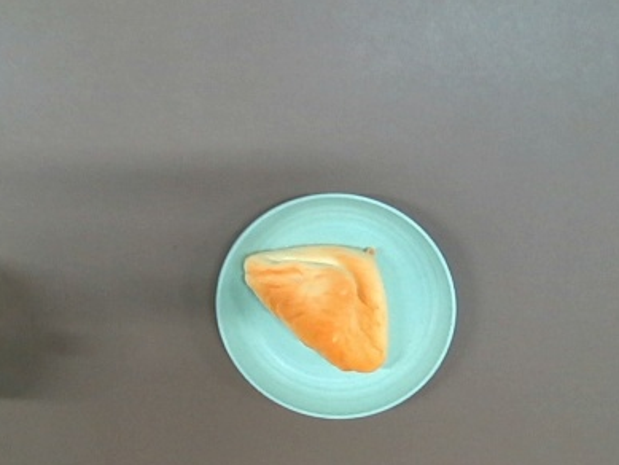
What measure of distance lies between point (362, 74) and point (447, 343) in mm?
233

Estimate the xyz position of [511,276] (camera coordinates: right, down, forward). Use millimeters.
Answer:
(168, 37, 521)

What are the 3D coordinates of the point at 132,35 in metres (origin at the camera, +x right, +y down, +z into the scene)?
(-0.145, -0.160, 0.503)

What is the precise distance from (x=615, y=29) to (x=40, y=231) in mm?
499

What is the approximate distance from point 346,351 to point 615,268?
0.755ft

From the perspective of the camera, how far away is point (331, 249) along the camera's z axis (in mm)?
512

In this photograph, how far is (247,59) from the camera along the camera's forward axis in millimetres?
500

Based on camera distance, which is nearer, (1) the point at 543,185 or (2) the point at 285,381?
(1) the point at 543,185

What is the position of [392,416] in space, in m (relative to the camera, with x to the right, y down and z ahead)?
(0.075, 0.169, 0.556)

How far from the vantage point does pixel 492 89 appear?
491 mm

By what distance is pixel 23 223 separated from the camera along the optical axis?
21.45 inches

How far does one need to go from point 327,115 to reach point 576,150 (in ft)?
0.649

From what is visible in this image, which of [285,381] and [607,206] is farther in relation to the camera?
[285,381]

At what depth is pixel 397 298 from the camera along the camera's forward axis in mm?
525

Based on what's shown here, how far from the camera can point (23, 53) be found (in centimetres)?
51.2

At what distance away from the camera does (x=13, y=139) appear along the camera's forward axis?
1.734 feet

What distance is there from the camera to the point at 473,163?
0.504 m

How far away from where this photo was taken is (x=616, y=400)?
0.536 m

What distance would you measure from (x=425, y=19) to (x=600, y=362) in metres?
0.321

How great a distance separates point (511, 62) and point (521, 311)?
0.202 metres

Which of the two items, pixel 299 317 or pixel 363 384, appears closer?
pixel 299 317
